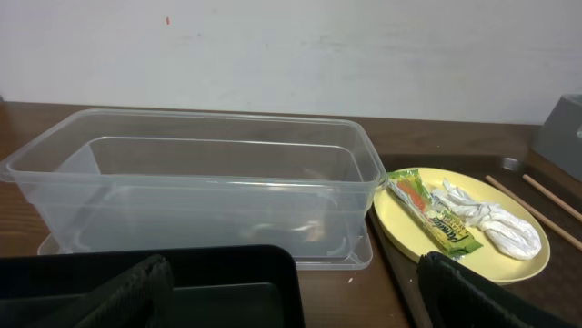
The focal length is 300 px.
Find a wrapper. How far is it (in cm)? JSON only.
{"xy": [432, 214], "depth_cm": 35.5}
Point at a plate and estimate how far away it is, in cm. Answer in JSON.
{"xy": [406, 227], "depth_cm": 33.9}
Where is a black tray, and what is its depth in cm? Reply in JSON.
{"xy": [245, 282], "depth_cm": 26.9}
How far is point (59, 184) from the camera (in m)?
0.229
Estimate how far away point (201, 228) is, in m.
0.266
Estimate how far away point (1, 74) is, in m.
0.559
